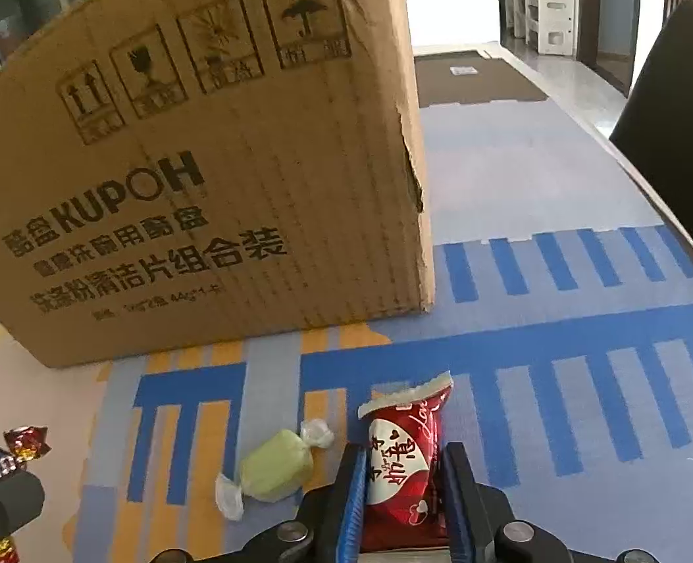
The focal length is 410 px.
[request] the camera and the green candy @ (274,472) less than 2 in apart?
[reply] no
[request] How far off is the surface at (541,65) from whoever took this picture? Measure in inches. Just the number.
[reply] 98.2
[request] I'm wondering how far the surface at (541,65) is from the red snack packet @ (404,465). Measure in inches. Just the number.
[reply] 128.3
[request] Determine whether the surface at (128,383) is located at a distance greater than 10 in from the camera.
[reply] no
